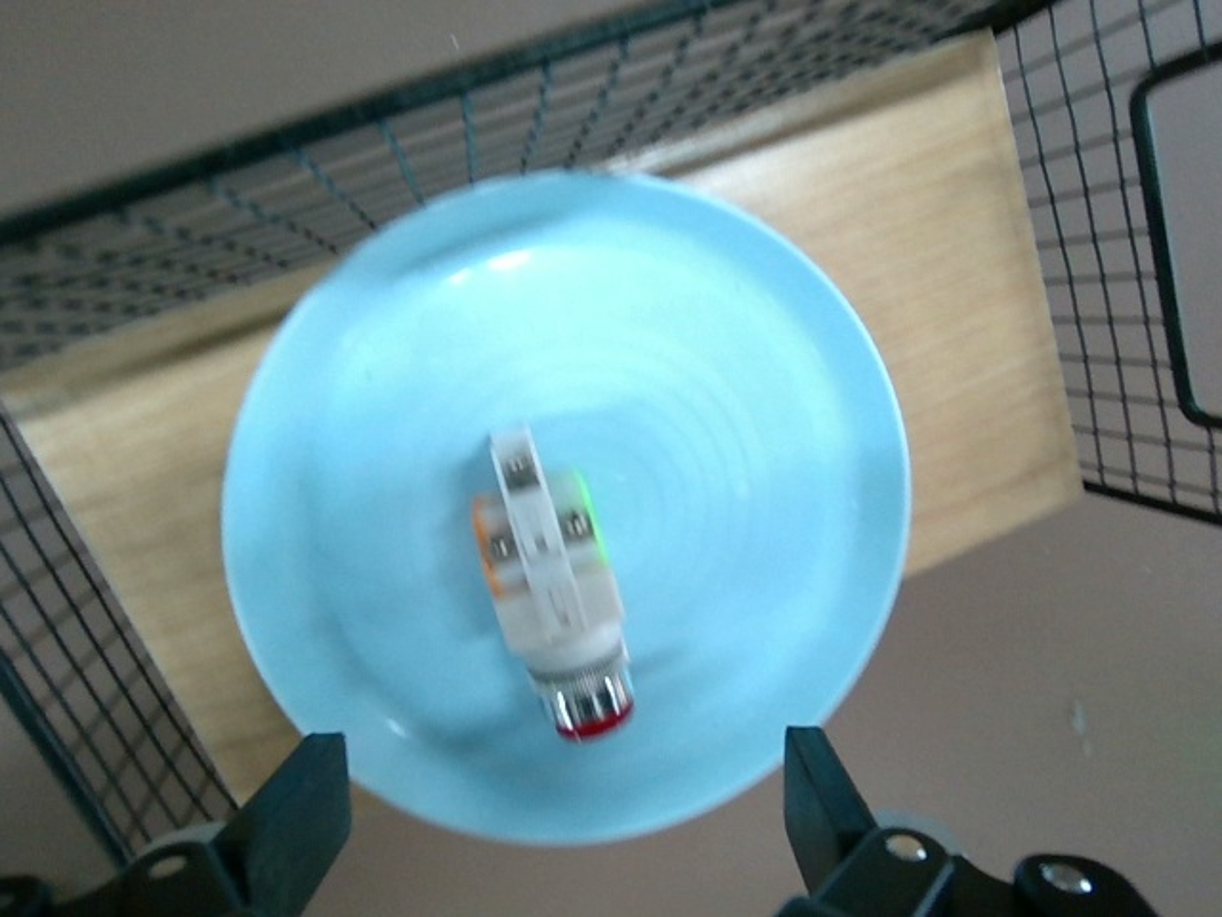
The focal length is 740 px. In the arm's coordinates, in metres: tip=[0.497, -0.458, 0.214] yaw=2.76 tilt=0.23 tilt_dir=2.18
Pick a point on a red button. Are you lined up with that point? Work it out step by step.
Red button: pixel (556, 595)
Spot straight below the gripper: (553, 674)
Offset right in the picture ≈ 0.002 m
Offset up in the picture ≈ 0.021 m
Picture right, in the arm's axes = (cos(yaw), sin(yaw)) = (cos(2.76), sin(2.76)) = (-0.928, 0.372)
Picture up, in the arm's axes = (-sin(yaw), cos(yaw)) = (-0.372, -0.928)
Move = offset right * picture right + offset up * picture up = 0.002 * (-0.928, 0.372) + 0.021 * (-0.372, -0.928) = (-0.010, -0.019) m
Goal = tip + move = (0.497, -0.458) + (-0.010, -0.019) = (0.487, -0.477) m
Length of the move = sqrt((-0.010)^2 + (-0.019)^2) = 0.021 m
Lined up (within 0.02 m)? 0.021 >= 0.02, so no
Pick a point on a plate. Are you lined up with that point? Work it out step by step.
Plate: pixel (745, 365)
Spot straight below the gripper: (553, 674)
Offset right in the picture ≈ 0.063 m
Offset up in the picture ≈ 0.078 m
Picture right, in the arm's axes = (cos(yaw), sin(yaw)) = (cos(2.76), sin(2.76)) = (-0.928, 0.372)
Picture up, in the arm's axes = (-sin(yaw), cos(yaw)) = (-0.372, -0.928)
Move = offset right * picture right + offset up * picture up = 0.063 * (-0.928, 0.372) + 0.078 * (-0.372, -0.928) = (-0.087, -0.049) m
Goal = tip + move = (0.497, -0.458) + (-0.087, -0.049) = (0.410, -0.507) m
Length of the move = sqrt((-0.087)^2 + (-0.049)^2) = 0.100 m
Lined up (within 0.02 m)? 0.100 >= 0.02, so no
